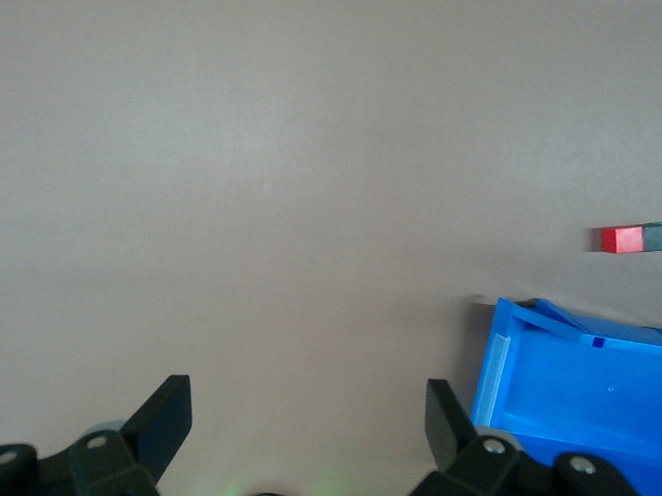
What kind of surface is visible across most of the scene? It is a plain, smooth, light grey surface.
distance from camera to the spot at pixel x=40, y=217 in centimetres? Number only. 64.0
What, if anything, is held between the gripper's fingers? Nothing
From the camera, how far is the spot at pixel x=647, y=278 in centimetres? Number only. 57.5
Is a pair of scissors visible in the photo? No, a pair of scissors is not visible.
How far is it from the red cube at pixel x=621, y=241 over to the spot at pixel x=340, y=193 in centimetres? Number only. 39.4
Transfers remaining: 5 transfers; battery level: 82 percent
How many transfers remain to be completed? 5 transfers
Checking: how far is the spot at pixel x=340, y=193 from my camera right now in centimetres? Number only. 59.6
